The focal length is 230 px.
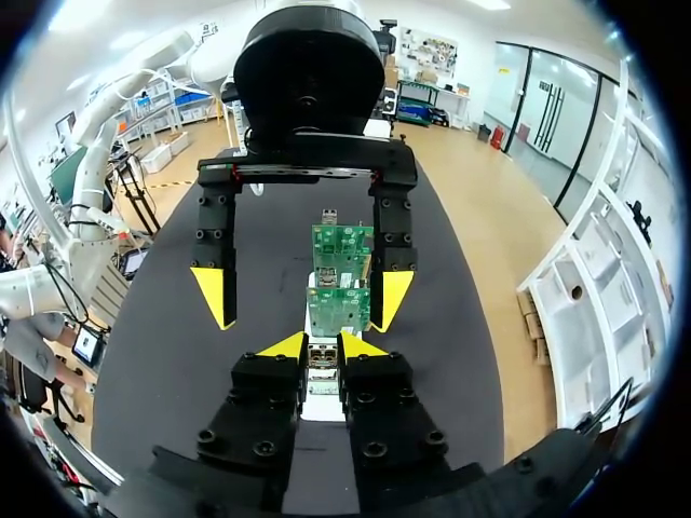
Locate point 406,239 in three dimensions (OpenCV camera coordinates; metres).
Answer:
(0.043, -0.007, 0.126)

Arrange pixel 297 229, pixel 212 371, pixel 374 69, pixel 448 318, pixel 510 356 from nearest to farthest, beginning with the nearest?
pixel 374 69 < pixel 212 371 < pixel 448 318 < pixel 297 229 < pixel 510 356

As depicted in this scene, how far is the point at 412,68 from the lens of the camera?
2821 mm

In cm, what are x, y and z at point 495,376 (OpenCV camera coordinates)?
(25.3, 19.2, 24.5)

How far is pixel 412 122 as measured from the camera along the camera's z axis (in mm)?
3197

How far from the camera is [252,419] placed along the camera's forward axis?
0.054 meters

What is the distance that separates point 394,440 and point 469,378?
0.999 ft

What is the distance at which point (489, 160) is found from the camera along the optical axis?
254.2cm

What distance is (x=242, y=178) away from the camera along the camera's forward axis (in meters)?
0.133

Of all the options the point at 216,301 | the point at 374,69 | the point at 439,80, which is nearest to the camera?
the point at 374,69

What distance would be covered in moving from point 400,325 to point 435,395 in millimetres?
121

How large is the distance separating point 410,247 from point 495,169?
328.8 centimetres

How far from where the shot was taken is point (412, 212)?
48.5 centimetres

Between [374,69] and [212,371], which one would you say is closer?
[374,69]

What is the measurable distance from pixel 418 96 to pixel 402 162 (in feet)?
14.384

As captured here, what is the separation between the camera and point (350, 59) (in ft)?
0.206

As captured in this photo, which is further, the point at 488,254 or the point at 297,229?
the point at 488,254

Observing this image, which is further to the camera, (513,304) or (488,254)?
(488,254)

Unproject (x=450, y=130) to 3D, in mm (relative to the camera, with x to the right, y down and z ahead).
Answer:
(2108, -2157, 3210)

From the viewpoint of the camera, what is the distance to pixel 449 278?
36.8 cm

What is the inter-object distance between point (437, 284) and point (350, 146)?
31.7 cm

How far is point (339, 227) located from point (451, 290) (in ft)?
0.816

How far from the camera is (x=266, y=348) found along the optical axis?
0.945 ft
